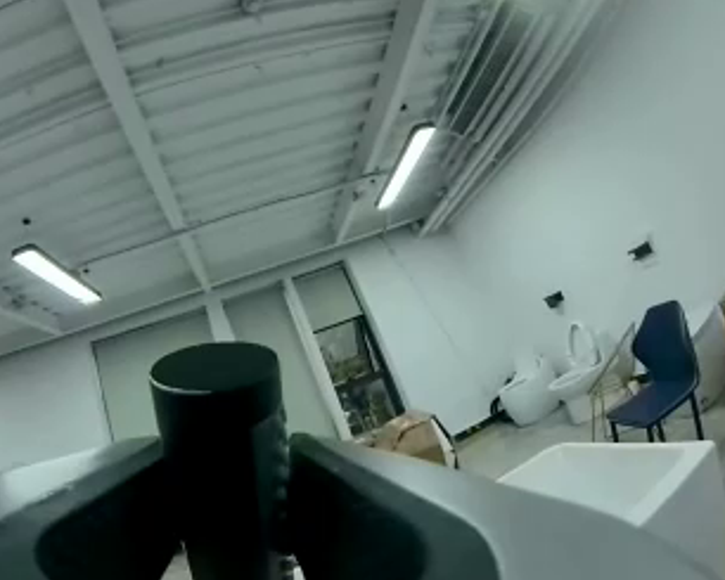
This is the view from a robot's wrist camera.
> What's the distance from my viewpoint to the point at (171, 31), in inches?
around 50.9 inches
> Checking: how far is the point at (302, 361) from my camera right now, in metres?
around 4.248 metres
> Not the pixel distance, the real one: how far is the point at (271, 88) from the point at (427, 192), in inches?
around 111.6 inches
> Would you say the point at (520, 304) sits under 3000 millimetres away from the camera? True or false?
false
